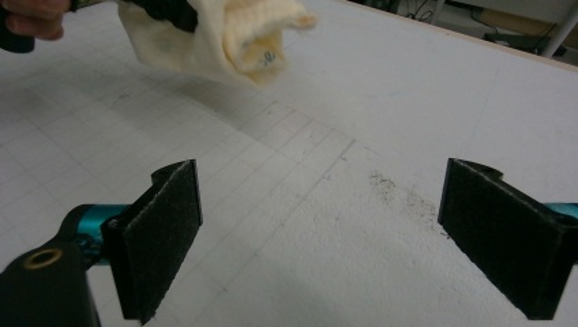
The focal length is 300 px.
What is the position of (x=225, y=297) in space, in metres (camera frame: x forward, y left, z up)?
(0.145, 0.031, -0.066)

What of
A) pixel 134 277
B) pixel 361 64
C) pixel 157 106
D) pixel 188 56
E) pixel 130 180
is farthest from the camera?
pixel 361 64

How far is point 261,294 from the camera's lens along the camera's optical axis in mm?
147

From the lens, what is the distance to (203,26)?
7.88 inches

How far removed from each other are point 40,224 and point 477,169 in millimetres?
215

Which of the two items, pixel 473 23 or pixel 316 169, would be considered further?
pixel 473 23

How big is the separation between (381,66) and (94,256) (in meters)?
0.308

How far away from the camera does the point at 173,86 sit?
268mm

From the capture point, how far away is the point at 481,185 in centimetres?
8.1

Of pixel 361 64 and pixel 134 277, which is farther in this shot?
pixel 361 64

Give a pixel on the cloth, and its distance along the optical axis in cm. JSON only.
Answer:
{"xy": [225, 37], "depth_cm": 20.5}

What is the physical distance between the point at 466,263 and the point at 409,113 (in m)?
0.135

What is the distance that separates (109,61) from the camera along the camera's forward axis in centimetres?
29.2

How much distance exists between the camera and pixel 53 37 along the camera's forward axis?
0.731 feet

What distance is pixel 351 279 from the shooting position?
154 millimetres

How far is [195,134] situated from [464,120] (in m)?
0.224

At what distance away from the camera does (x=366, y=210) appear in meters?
0.185

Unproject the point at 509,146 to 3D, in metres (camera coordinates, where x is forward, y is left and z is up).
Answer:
(0.234, -0.175, 0.013)
